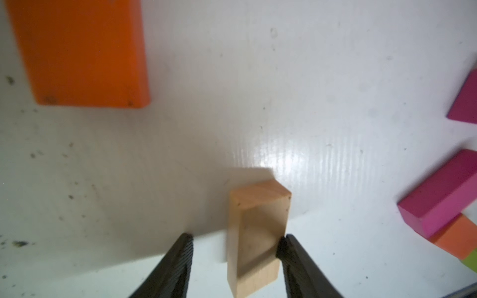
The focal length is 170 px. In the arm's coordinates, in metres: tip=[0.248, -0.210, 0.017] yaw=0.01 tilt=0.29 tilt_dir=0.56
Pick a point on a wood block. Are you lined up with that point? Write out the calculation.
Wood block: pixel (258, 232)
Spot straight below the gripper: (237, 242)
Offset right in the picture ≈ 0.008 m
Offset up in the picture ≈ 0.015 m
Picture right, in the arm's axes = (cos(yaw), sin(yaw)) = (cos(0.01), sin(0.01)) = (1.000, 0.010)
Picture up, in the arm's axes = (-sin(yaw), cos(yaw)) = (-0.010, 1.000)
Move = offset right * picture right + offset up * picture up = 0.008 * (1.000, 0.010) + 0.015 * (-0.010, 1.000) = (0.008, 0.015) m
Goal = tip + move = (0.248, -0.210) + (0.008, 0.015) = (0.256, -0.195) m
Distance to move = sqrt(0.008^2 + 0.015^2) = 0.017 m
Lined up (within 0.02 m)? 0.017 < 0.02, so yes
